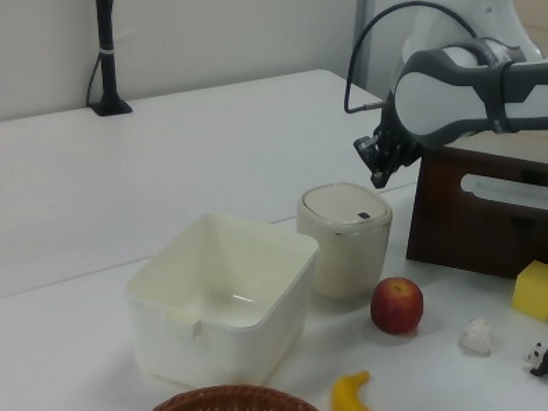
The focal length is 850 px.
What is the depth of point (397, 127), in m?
1.069
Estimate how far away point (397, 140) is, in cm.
110.8
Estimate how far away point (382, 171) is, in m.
1.171
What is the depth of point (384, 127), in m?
1.085
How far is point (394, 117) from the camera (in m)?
1.063
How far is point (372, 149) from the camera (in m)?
1.115
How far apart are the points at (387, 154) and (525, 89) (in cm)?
37.4
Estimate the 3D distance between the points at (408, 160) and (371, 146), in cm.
7.9
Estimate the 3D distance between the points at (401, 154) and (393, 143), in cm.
3.7
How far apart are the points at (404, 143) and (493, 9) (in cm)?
25.9
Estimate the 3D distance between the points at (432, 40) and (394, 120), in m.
0.137
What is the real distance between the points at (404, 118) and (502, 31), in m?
0.143
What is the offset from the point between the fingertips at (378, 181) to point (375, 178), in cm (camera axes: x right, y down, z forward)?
-0.5, -0.1, -2.3
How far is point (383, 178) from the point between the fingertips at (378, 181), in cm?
2.5
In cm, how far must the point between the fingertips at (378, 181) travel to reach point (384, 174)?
3.3
